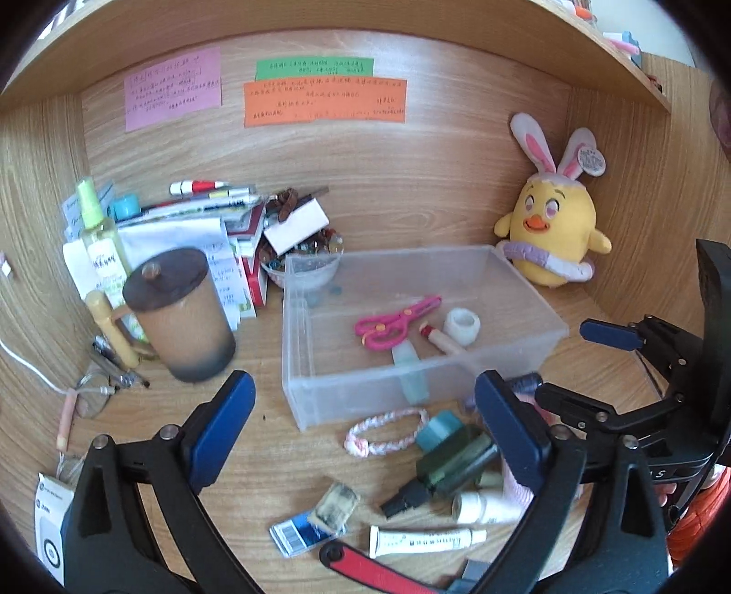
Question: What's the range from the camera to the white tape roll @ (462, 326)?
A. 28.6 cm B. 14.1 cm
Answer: A. 28.6 cm

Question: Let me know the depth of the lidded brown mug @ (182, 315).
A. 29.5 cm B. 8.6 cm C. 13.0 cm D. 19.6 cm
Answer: D. 19.6 cm

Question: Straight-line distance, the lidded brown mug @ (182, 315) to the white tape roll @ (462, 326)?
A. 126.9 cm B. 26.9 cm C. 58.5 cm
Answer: B. 26.9 cm

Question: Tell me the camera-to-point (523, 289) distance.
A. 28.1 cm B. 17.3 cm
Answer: A. 28.1 cm

